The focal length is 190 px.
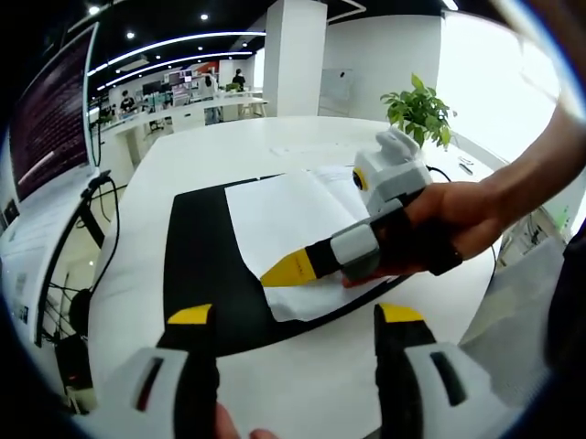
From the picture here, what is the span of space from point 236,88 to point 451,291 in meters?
5.880

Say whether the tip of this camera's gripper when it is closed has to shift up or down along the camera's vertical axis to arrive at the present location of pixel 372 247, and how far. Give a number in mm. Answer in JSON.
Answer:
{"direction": "up", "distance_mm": 36}

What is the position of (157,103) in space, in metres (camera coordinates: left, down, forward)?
(3.707, -3.110, 3.466)

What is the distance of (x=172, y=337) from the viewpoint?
0.061m

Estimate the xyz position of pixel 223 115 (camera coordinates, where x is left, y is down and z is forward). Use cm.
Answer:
(177.4, -258.8, 407.3)

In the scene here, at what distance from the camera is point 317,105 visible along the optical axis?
2724 mm

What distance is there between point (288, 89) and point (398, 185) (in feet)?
9.498

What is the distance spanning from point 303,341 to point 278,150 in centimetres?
51.1

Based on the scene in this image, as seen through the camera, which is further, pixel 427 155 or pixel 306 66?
pixel 306 66

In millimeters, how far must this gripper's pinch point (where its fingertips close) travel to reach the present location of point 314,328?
83

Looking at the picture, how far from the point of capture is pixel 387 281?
0.219m

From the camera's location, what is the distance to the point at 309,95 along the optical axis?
2558 mm

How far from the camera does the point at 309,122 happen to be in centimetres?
93.8

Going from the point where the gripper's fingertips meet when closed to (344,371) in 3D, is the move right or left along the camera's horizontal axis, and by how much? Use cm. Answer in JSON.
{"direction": "right", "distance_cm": 4.4}

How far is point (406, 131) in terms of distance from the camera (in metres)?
0.730

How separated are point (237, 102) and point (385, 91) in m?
2.069

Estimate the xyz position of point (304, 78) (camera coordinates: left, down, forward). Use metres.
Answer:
(-0.140, -2.115, 2.319)

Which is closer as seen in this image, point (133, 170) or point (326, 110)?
point (133, 170)

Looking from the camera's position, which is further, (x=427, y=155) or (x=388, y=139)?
(x=427, y=155)

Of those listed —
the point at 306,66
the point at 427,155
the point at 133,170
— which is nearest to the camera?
the point at 427,155

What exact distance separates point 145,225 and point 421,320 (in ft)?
1.287

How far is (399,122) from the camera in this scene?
0.730 m

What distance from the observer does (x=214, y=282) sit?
209 millimetres

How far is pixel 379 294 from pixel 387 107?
2910 millimetres

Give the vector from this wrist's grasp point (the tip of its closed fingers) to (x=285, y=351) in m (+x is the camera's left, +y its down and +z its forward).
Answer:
(0.013, 0.070, 0.039)

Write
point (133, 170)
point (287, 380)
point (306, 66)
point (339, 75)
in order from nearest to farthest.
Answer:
point (287, 380)
point (133, 170)
point (306, 66)
point (339, 75)

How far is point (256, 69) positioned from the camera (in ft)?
16.652
